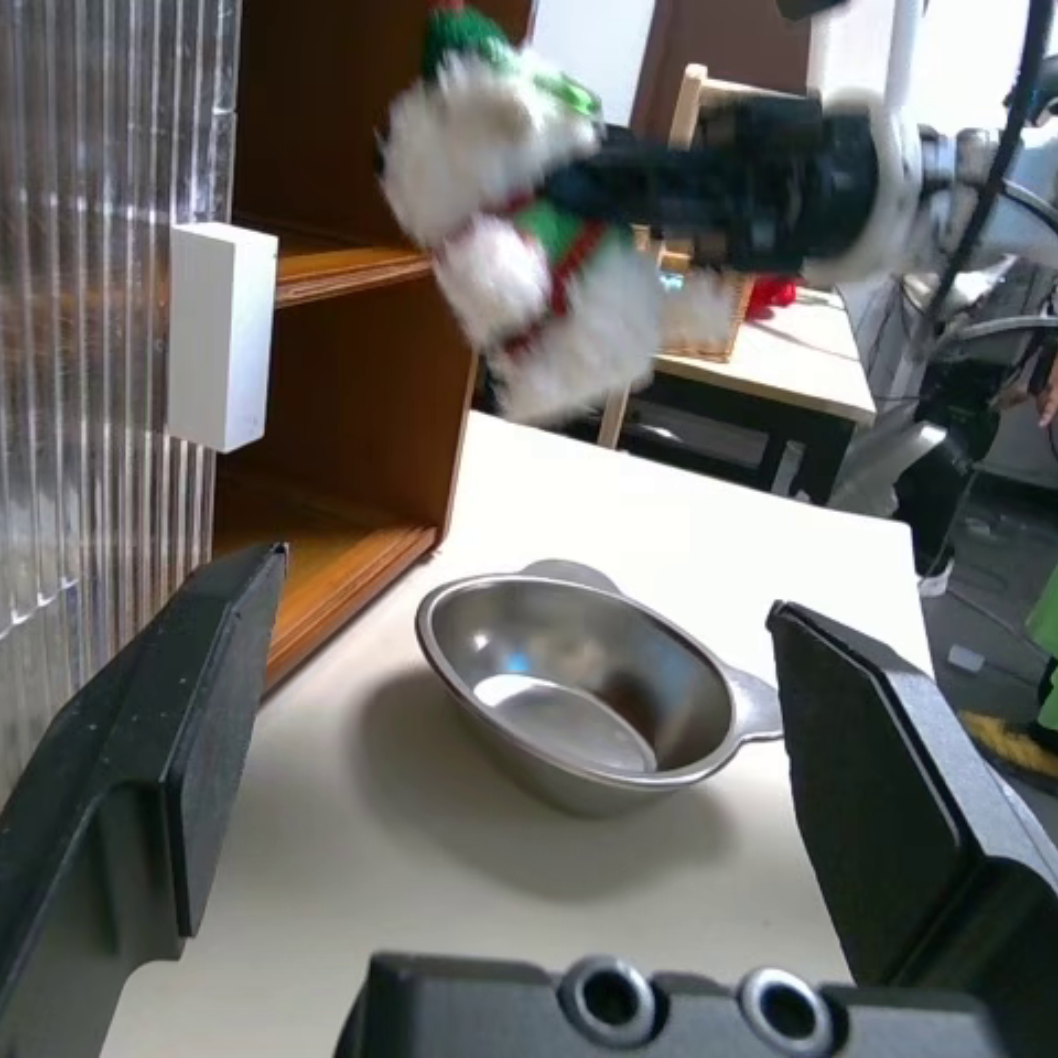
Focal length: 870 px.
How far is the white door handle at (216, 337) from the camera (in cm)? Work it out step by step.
Physical size ≈ 2.4 cm
Edges: (167, 336), (269, 339)
Apparent size = √((269 - 167)² + (339 - 336)²) = 102 px
Depth = focal length · physical size / apparent size = 870 · 2.4 / 102 = 20.5 cm
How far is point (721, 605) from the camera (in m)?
0.522
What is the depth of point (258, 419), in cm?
22.4
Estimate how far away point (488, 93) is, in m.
0.252
